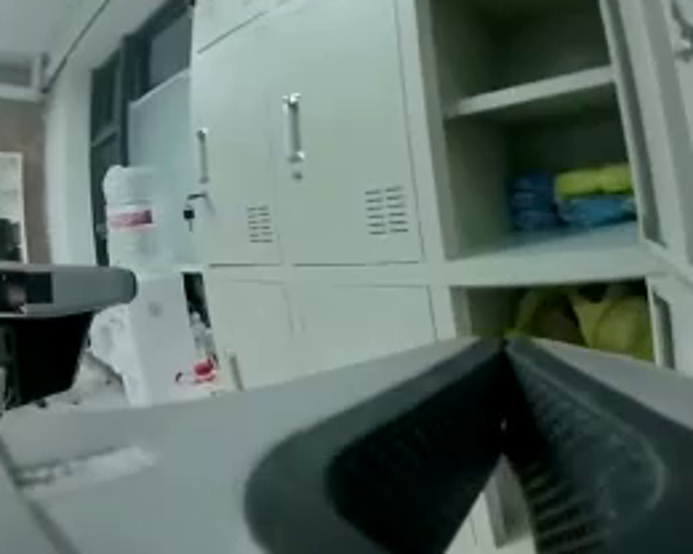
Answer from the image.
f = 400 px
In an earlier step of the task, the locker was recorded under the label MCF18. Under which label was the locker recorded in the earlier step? The locker was recorded under the label MCF18.
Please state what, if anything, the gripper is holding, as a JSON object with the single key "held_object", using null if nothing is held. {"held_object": null}
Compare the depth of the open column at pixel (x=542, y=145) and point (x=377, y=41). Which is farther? open column at pixel (x=542, y=145)
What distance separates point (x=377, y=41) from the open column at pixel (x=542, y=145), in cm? 42.0
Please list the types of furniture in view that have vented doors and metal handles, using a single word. Lockers
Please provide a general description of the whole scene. The photo shows an indoor room with a bank of pale metal lockers, some closed and some open, with blue and yellow items stored in the open compartments. A white water dispenser with a large bottle on top stands to the left of the lockers. The dark fingers of a gripper are visible in the foreground.
